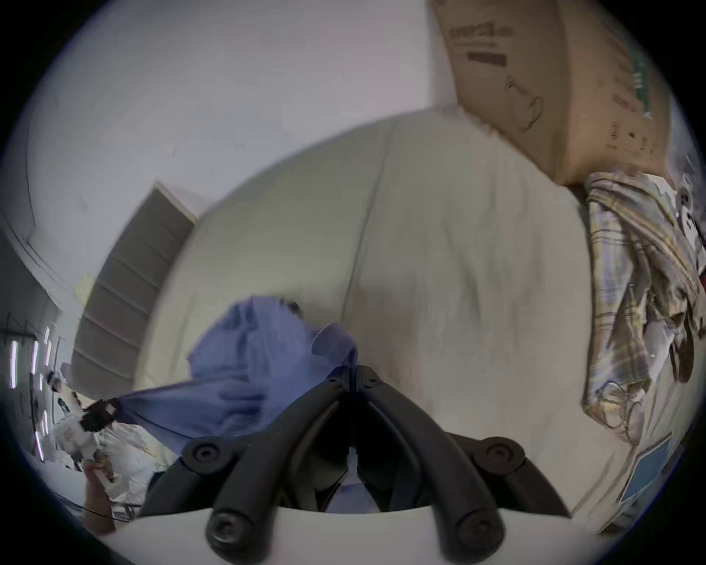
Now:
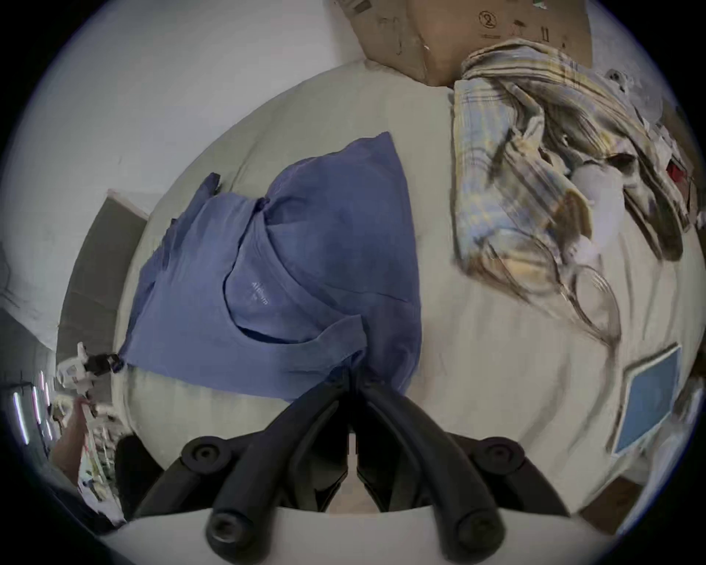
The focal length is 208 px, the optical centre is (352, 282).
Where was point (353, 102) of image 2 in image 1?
[490, 186]
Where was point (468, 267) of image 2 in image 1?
[587, 409]
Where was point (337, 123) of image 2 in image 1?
[486, 216]
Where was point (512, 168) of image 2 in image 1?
[627, 338]
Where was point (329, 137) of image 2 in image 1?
[486, 238]
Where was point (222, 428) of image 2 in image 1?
[366, 524]
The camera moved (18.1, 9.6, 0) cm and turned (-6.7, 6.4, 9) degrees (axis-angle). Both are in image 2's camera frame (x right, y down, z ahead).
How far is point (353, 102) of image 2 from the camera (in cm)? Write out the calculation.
Same point in image 1: (490, 186)
Lens distortion: too large to triangulate
Estimated depth ~ 29.5 cm
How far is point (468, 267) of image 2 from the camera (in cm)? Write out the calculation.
Same point in image 1: (587, 409)
Lens distortion: too large to triangulate
Estimated depth ~ 13.9 cm
